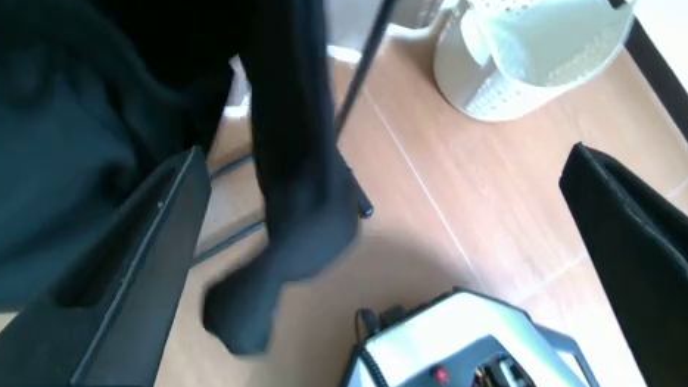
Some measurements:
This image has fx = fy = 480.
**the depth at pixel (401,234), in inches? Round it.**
50 inches

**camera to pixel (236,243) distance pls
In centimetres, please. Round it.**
119 centimetres

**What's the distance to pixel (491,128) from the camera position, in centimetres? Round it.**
136 centimetres

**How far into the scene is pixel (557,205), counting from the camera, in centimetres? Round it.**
134 centimetres

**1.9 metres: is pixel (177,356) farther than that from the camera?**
no

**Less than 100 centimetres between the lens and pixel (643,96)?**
no

